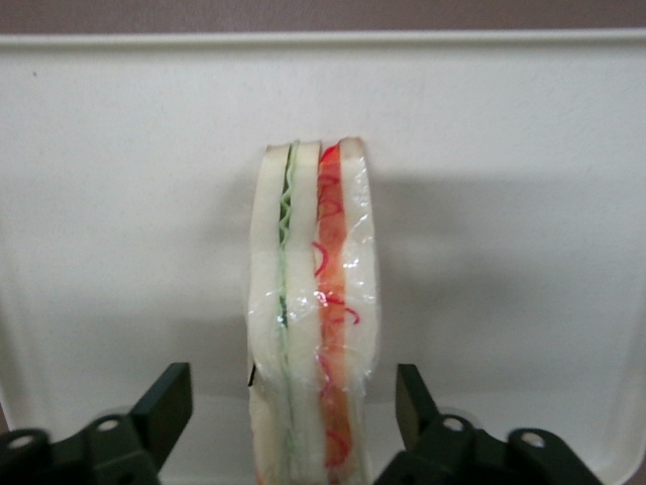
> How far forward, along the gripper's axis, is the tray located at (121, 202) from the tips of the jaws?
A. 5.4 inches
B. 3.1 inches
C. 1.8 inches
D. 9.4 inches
C.
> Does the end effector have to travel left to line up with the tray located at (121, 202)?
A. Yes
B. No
A.
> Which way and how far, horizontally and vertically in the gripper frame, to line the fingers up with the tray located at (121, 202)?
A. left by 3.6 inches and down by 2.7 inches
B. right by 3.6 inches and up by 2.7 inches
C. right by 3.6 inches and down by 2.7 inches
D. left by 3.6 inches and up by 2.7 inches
D.
